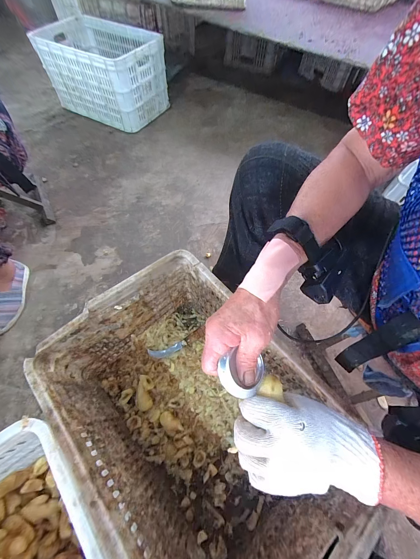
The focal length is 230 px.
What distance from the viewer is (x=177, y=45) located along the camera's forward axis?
1.58 m

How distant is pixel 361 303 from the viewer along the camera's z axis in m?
0.38

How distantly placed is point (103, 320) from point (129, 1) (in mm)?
1546

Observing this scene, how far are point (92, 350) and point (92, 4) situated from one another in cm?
229.4

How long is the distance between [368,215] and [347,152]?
0.11 m

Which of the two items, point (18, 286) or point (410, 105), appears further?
point (18, 286)

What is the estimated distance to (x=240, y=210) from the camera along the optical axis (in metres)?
0.39

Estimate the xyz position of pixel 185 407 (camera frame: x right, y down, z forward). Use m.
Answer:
(-0.057, 0.308, 0.556)

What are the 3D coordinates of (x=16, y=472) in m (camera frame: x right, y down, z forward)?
(-0.355, 0.355, 0.426)

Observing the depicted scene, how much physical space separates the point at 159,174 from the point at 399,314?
1043 millimetres

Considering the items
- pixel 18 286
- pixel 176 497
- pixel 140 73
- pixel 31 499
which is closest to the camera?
pixel 31 499

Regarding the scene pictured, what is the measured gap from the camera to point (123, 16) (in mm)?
1177

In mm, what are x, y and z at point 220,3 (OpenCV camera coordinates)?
(53, -1368, 1149)

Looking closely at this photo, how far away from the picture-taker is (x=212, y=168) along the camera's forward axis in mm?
1118

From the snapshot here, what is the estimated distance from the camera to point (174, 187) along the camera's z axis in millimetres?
1026

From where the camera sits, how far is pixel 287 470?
0.730ft

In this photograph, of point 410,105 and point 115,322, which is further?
point 115,322

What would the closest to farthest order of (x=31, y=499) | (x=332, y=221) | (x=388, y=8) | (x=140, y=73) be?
(x=332, y=221) → (x=31, y=499) → (x=140, y=73) → (x=388, y=8)

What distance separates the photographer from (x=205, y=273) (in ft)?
1.54

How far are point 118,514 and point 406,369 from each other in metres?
0.42

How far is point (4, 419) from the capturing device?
58.0 centimetres

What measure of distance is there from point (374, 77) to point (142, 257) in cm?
74.4

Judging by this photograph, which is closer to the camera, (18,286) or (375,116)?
(375,116)
